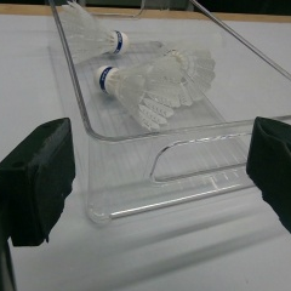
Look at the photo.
1. Which one is closer to the lens, the surface at [122, 56] or the surface at [22, 96], in this image?
the surface at [22, 96]
2. whats closer to the camera the surface at [127, 273] or the surface at [138, 122]
the surface at [127, 273]
3. Between the surface at [267, 75] and the surface at [122, 56], how far is it in cm?
roughly 19 centimetres
4. How far are the surface at [138, 122] and the surface at [22, 96] from each other in cm?
roughly 12 centimetres
5. the depth at the surface at [263, 59] in cm?
roughly 21 centimetres
